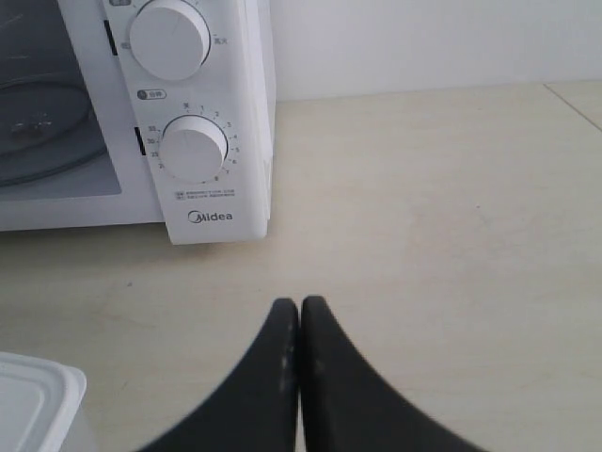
> Where in the image do you see the container, and how far from the camera (in millimeters)?
(28, 400), 212 mm
> At which pixel can you see the dial panel, and how far away, in millimeters?
(249, 179), 352 mm
> Quick one: the surface at (93, 188) nearer the lens than the surface at (485, 388)? Reply YES or NO.
NO.
> the surface at (177, 376) vs the surface at (354, 258), which is further away
Tell me briefly.
My answer is the surface at (354, 258).
